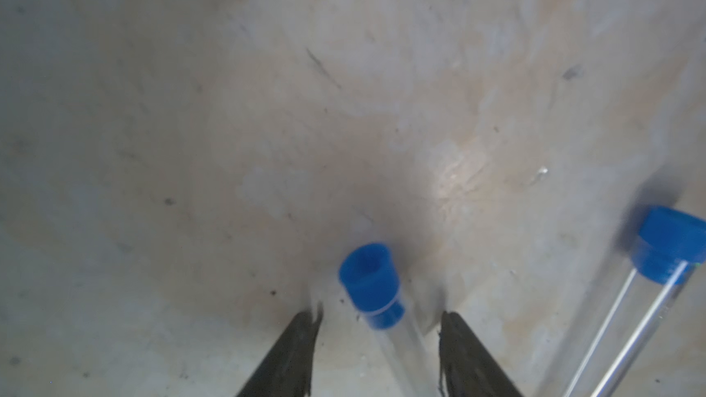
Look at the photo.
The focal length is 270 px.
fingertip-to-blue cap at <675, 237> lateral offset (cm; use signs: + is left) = -9.0
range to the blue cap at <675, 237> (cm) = 8.0
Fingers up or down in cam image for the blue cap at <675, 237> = up
